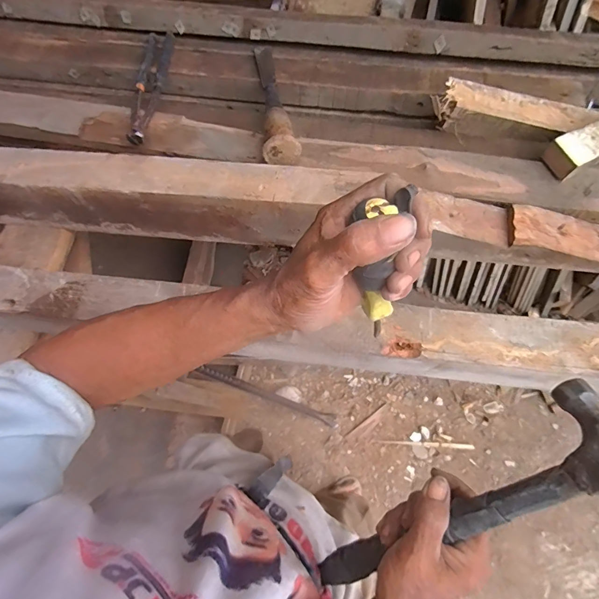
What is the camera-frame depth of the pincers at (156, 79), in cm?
58.0
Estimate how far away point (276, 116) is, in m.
0.53
